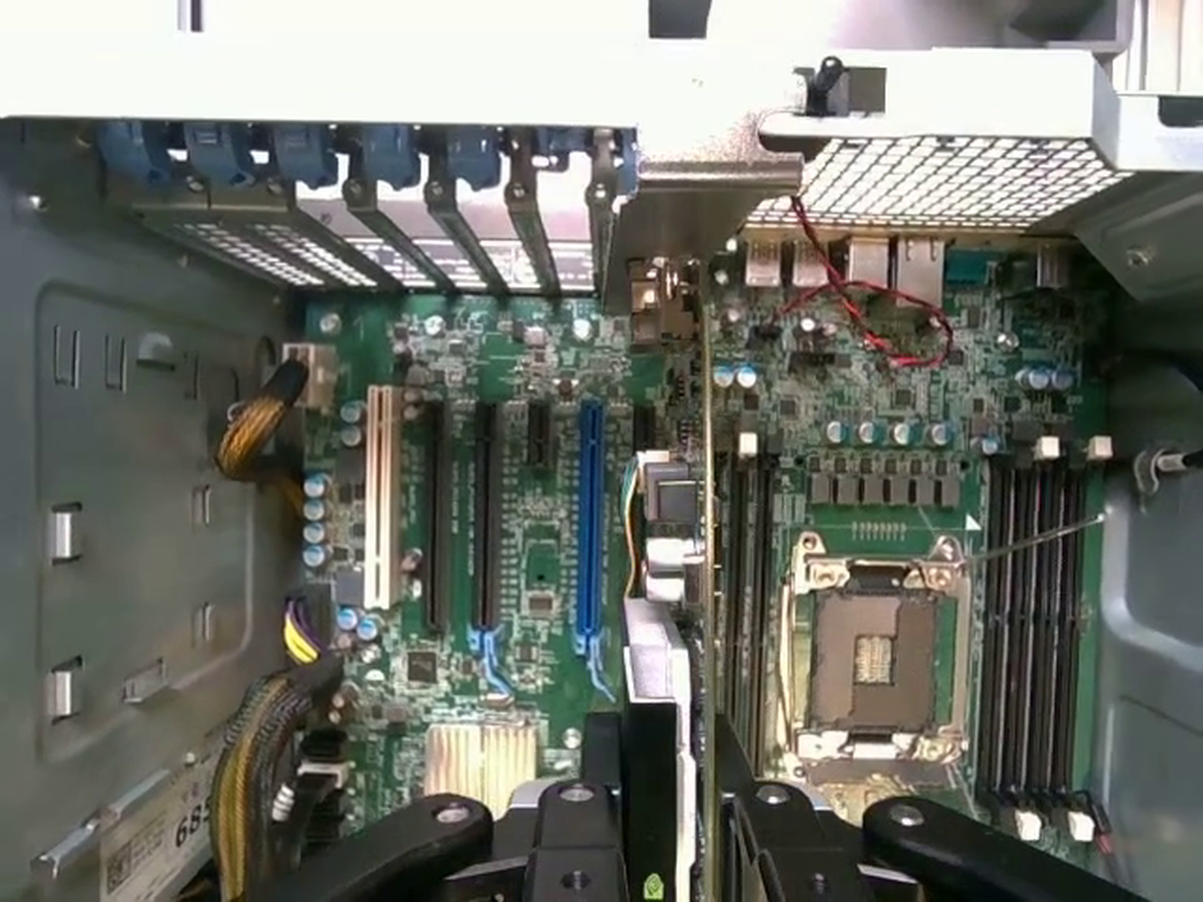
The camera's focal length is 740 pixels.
**Question:** will need to grip the CPU socket, how wide is it
Use cm. Write numbers in words.
**Answer:** Seven centimetres

**Question:** Find the distance between the blue clips at (405,160) and the CPU socket at (874,649). Use cm. Write numbers in words.
**Answer:** Twenty-five centimetres

**Question:** depth of the blue clips
Use cm. Write numbers in words.
**Answer:** Seventeen centimetres

**Question:** What depth would a depth sensor at the camera report for the CPU socket? Use cm. Write numbers in words.
**Answer:** Thirty centimetres

